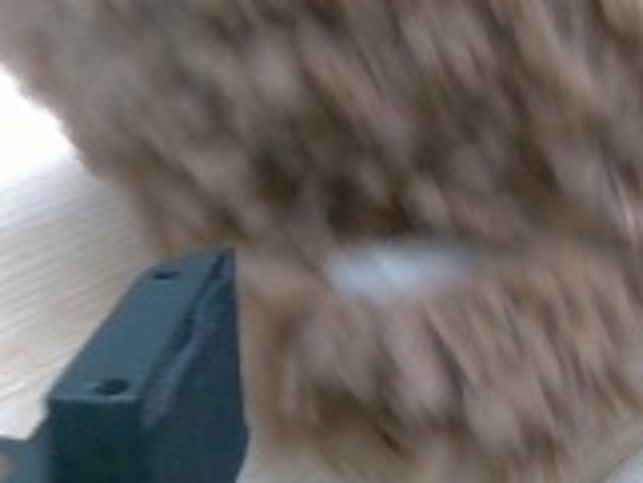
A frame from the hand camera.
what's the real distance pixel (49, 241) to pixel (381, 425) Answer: ~10.2 cm
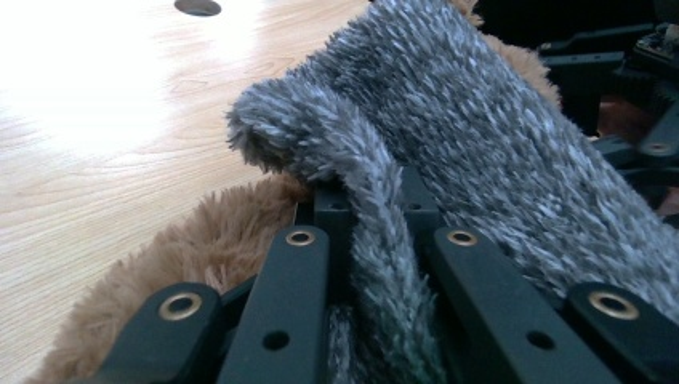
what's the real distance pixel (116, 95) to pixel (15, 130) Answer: ~6.6 cm
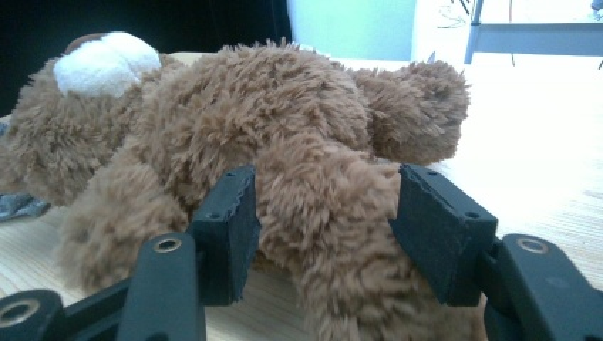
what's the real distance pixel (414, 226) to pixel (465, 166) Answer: ~19.1 cm
